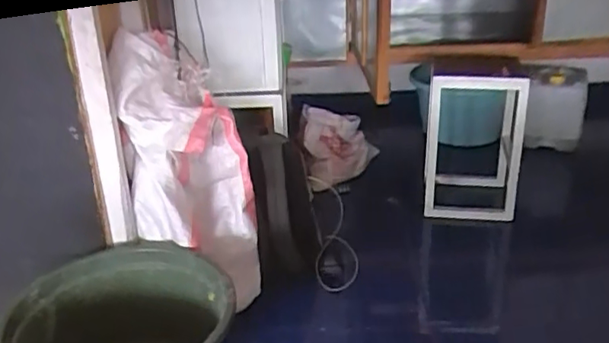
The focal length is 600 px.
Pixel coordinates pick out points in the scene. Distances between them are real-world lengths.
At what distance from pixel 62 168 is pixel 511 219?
1.593 m

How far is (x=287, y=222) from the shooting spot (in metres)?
1.790

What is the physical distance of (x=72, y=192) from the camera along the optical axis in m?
1.416

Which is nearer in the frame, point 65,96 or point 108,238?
point 65,96

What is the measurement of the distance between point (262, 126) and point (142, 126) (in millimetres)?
365

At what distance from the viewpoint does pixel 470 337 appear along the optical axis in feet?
7.440

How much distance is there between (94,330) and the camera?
58.65 inches

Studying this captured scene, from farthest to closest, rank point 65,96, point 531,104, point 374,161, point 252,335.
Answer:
point 374,161, point 531,104, point 252,335, point 65,96

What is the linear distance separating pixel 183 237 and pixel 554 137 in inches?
73.40

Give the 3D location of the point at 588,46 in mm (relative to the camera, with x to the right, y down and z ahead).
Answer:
(1036, -454, 2178)

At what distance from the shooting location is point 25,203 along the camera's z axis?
1.429 meters

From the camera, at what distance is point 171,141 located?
1363 mm

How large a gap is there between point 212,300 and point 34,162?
51.9 cm

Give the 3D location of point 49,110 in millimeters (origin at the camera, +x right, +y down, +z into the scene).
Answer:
(-556, -134, 1305)

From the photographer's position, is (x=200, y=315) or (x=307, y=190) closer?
(x=200, y=315)

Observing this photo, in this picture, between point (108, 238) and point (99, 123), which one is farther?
point (108, 238)

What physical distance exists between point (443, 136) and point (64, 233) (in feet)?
6.015

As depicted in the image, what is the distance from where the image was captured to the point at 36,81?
1273 millimetres

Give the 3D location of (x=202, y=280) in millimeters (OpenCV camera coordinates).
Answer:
(-238, 252, 1388)

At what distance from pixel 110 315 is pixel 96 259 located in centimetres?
14.2

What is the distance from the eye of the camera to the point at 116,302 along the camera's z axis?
4.847 ft

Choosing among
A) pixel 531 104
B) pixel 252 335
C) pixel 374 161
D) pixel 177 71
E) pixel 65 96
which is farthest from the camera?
pixel 374 161

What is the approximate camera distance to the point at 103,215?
4.817 feet
